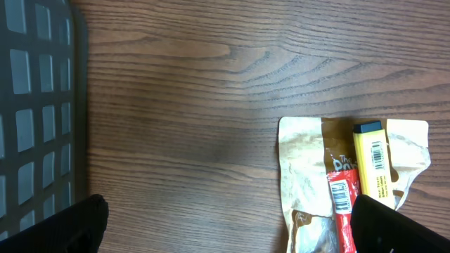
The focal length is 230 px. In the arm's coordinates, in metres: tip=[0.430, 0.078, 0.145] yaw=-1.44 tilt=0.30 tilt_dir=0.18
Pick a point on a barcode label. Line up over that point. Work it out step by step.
Barcode label: pixel (377, 145)
Spot straight below the gripper: (226, 135)
Error right in the image ~ 0.135 m
Error up in the image ~ 0.002 m
Image right, in the arm's axes = (cos(yaw), sin(yaw)) = (cos(-1.44), sin(-1.44)) = (0.130, -0.991)
Image up, in the arm's axes = (-sin(yaw), cos(yaw)) = (0.991, 0.130)
Move = error right * image right + error up * image up = 0.135 * (0.130, -0.991) + 0.002 * (0.991, 0.130) = (0.020, -0.134) m
Target = tip + move = (0.430, 0.078) + (0.020, -0.134) = (0.450, -0.056) m
Length of the move = sqrt(0.020**2 + (-0.134)**2) = 0.135 m
Lined up already (within 0.02 m)? 0.135 >= 0.02, so no
